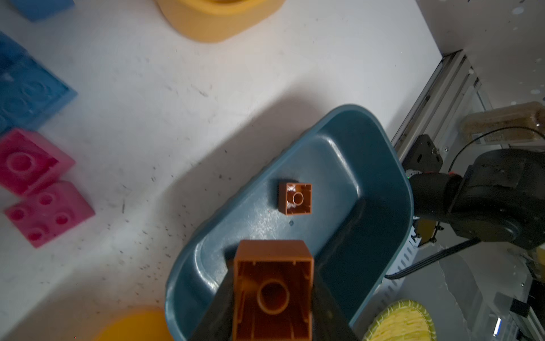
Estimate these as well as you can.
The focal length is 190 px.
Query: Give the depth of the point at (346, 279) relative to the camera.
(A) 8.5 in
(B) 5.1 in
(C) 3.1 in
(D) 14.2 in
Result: A
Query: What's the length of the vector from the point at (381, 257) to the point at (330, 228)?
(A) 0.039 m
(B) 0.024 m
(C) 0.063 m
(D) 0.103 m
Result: C
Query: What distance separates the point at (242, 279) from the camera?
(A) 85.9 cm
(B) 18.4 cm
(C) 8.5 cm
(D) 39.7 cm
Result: C
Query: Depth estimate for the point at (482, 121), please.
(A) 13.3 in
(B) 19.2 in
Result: A
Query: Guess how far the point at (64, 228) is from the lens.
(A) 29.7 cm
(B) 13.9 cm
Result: B
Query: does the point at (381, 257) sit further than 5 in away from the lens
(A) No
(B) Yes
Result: B
